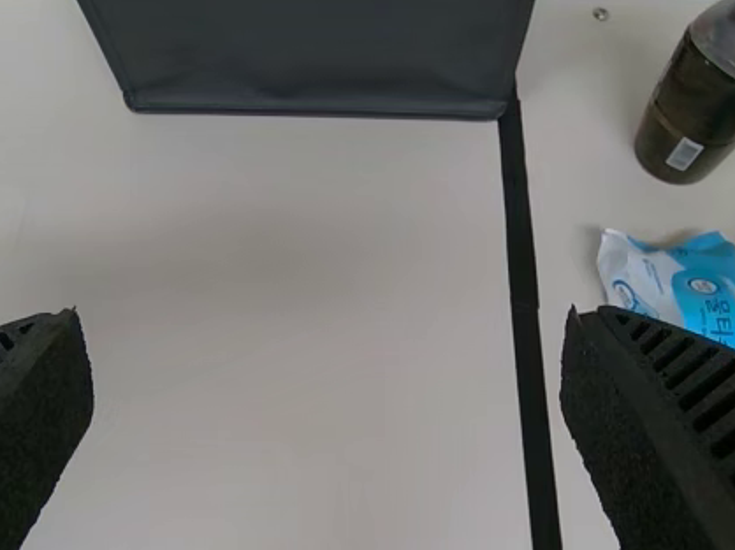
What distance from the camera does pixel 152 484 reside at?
16.63 inches

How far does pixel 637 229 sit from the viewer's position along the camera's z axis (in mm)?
508

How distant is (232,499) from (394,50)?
0.319 metres

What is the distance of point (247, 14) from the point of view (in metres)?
0.459

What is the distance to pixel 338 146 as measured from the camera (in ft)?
1.760

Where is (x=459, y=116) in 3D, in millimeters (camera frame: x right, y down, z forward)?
(73, -124, 544)

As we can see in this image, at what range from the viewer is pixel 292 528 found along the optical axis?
1.352 ft

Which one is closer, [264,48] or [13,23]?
[264,48]

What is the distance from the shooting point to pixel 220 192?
516 mm

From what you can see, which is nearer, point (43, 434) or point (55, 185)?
point (43, 434)

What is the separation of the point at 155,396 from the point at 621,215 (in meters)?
0.355

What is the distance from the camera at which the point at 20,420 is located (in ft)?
0.299

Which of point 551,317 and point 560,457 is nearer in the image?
point 560,457

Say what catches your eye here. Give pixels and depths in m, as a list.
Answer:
- dark bottle (718, 83): 0.434 m
- blue-white packet (681, 285): 0.429 m

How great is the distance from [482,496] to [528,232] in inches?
7.57

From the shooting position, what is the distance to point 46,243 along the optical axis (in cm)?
49.6

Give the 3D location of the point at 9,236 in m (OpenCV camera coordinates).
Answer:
(-0.257, -0.028, 0.498)

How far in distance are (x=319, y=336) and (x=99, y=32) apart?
0.834ft
